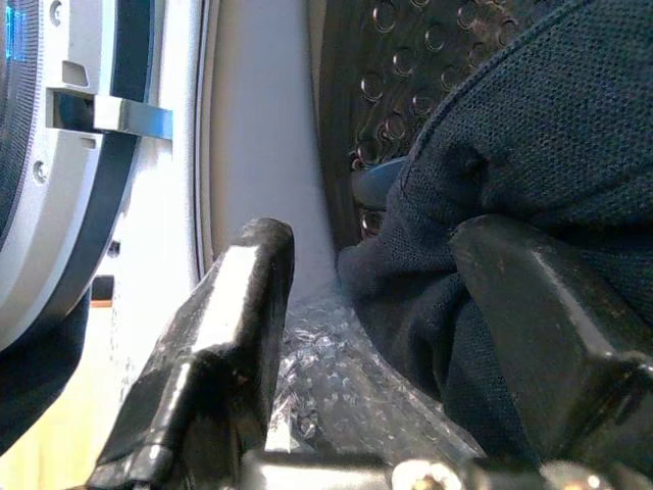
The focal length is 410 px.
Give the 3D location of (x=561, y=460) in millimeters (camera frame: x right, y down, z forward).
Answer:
(37, 34, 64)

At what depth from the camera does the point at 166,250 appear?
0.652 feet

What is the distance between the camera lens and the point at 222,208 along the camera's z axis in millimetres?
212

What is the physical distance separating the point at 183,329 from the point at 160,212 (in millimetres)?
161

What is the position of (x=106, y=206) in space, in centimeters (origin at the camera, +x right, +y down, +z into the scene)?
(-12.0, -1.9, 22.3)

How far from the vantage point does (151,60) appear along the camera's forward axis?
0.208 metres

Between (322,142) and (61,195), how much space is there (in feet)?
0.532

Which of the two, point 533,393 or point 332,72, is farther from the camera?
point 332,72

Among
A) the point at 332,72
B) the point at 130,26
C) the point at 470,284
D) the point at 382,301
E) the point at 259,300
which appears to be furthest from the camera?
the point at 332,72

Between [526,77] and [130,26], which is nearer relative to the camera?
[526,77]

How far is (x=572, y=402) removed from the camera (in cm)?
6.1

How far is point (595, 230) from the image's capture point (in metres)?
0.074

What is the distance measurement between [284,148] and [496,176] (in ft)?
0.581

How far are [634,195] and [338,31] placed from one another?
26.0 centimetres

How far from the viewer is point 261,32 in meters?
0.226

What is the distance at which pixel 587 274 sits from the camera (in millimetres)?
69

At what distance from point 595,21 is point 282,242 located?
0.217 ft

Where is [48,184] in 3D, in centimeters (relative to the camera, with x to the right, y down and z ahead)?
(-13.7, -2.8, 20.1)

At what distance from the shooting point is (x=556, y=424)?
6.5 centimetres

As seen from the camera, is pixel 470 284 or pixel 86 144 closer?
pixel 470 284

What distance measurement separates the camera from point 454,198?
0.323 feet

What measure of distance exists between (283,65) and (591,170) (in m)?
0.207

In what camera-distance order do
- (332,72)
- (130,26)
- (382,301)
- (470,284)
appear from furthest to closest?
(332,72) → (130,26) → (382,301) → (470,284)
